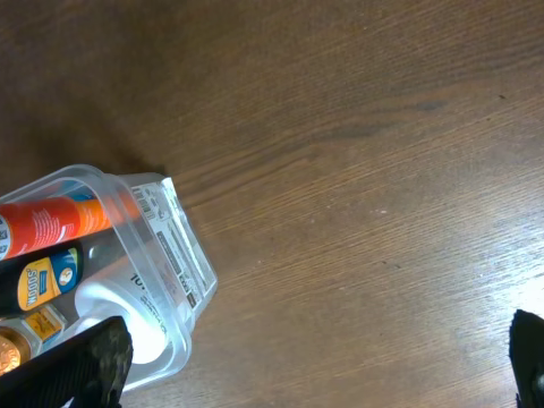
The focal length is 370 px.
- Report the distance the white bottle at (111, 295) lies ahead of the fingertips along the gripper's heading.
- Roughly 95 mm ahead of the tips.
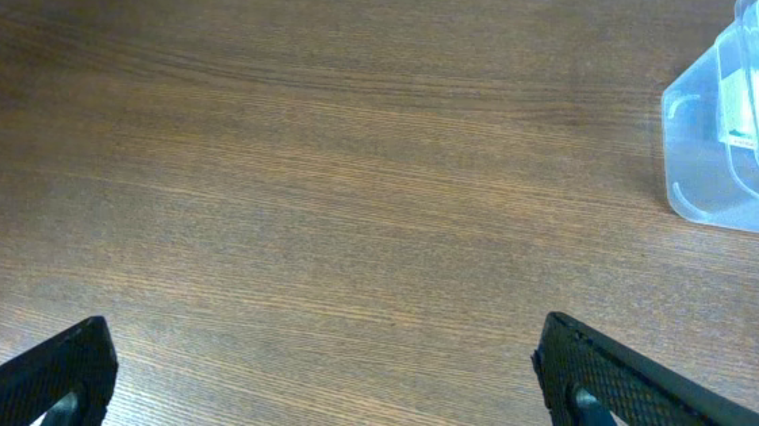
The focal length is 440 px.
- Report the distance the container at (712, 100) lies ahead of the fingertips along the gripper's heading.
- Roughly 219 mm ahead of the tips.
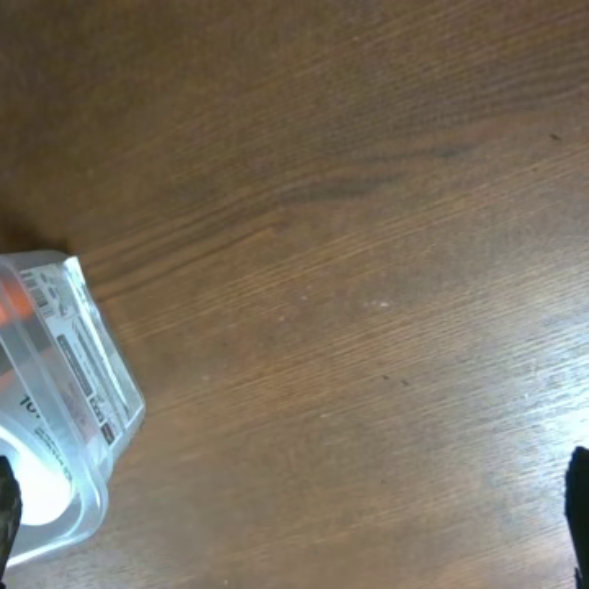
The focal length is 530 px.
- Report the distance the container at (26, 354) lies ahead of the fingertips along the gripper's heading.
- Roughly 107 mm ahead of the tips.
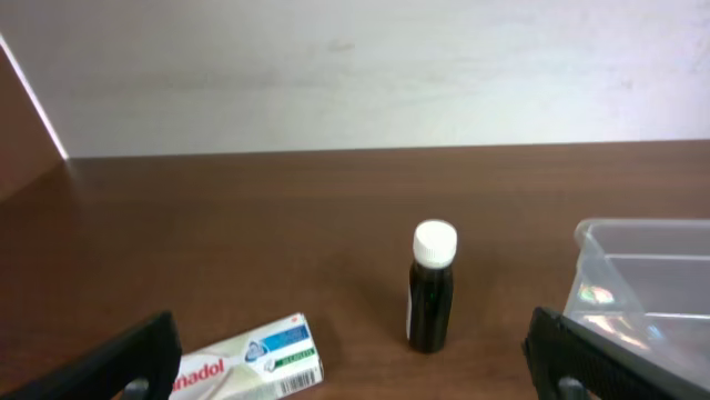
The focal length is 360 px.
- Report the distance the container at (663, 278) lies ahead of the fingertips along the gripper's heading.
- Roughly 170 mm ahead of the tips.
